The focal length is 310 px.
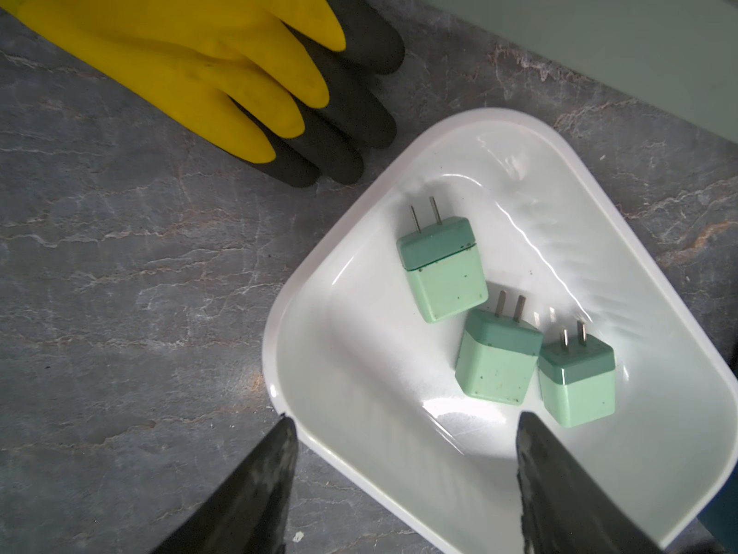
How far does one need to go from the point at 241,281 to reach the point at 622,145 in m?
0.252

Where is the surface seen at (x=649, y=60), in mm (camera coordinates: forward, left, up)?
(128, -130, 94)

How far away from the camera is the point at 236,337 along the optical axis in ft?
0.643

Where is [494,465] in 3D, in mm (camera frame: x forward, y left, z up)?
(218, -92, -127)

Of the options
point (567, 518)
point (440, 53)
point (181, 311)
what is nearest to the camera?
point (567, 518)

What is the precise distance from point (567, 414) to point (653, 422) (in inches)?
2.51

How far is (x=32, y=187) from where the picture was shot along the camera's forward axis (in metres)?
0.179

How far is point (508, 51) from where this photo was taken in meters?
0.172

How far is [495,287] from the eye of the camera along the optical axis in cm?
19.4

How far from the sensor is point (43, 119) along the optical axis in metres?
0.173

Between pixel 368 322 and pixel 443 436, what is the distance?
0.093 meters

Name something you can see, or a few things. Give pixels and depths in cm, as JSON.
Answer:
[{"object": "white storage box", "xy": [386, 384], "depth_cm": 20.3}]

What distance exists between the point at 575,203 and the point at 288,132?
138mm

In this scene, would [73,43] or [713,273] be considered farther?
[713,273]

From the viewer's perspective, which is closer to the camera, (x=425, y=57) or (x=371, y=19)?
(x=371, y=19)

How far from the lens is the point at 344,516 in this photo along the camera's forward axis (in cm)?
22.2

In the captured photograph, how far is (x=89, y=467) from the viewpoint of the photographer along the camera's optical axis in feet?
0.682

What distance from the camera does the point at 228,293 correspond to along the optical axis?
0.191 metres
